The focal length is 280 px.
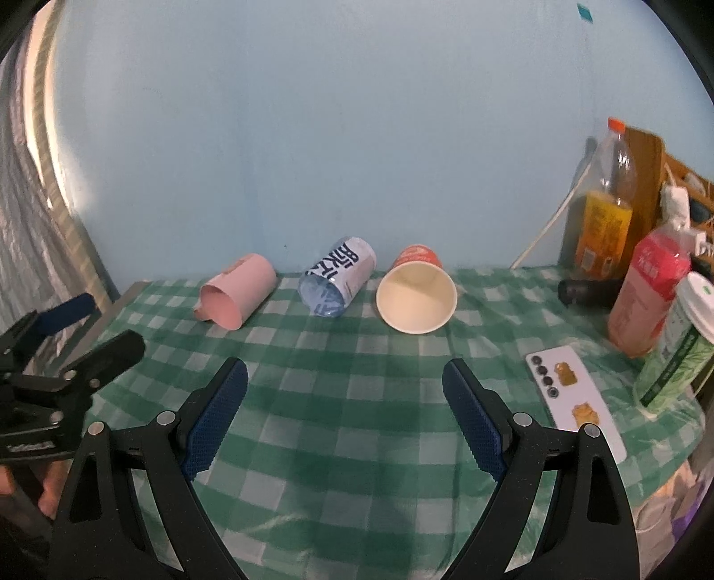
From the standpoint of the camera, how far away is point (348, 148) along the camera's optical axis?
1.095 feet

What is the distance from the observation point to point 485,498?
143mm

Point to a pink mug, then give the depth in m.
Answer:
(237, 292), 0.320 m

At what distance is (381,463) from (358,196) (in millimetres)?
327

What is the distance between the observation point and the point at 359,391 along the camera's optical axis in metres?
0.252

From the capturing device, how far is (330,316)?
0.351m

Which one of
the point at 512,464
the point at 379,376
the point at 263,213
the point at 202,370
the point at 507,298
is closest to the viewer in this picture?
the point at 512,464

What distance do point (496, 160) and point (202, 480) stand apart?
0.503m

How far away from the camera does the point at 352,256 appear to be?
347 mm

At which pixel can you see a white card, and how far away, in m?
(571,393), 0.190 m

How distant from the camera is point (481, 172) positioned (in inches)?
12.82

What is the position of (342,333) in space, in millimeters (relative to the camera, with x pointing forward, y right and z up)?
(323, -6, -52)

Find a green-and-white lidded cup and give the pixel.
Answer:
(678, 353)

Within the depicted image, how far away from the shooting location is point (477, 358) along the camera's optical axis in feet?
0.855

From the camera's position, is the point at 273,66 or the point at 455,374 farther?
the point at 273,66

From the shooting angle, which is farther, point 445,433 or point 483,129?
point 483,129

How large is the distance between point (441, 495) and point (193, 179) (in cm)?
51.7

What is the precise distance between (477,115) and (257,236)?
1.238ft

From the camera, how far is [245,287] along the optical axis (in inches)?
13.11

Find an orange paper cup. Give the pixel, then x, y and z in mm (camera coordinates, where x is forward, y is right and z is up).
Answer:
[417,290], at (337, 89, -1)

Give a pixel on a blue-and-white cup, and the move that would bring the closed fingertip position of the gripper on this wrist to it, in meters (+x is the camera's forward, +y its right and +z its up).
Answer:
[337,277], offset (0.185, -0.012, 0.051)

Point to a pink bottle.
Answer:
(647, 290)

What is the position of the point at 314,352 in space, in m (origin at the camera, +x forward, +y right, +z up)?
(0.301, -0.036, -0.070)
